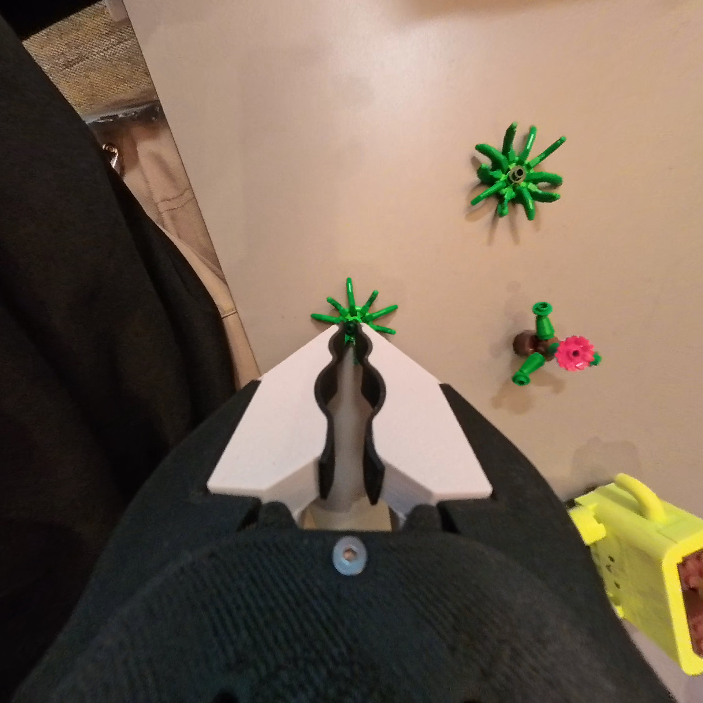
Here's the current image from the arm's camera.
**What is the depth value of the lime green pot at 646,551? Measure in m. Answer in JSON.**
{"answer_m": 0.130}

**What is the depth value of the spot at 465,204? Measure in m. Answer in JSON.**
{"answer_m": 0.153}

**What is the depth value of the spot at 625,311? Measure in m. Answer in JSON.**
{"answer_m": 0.155}

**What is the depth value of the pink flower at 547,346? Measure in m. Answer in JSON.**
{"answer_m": 0.138}

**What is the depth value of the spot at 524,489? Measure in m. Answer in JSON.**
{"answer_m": 0.064}

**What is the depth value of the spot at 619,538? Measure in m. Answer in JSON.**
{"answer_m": 0.142}

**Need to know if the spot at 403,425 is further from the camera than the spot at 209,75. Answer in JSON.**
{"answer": false}

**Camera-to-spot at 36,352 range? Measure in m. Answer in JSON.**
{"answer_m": 0.106}

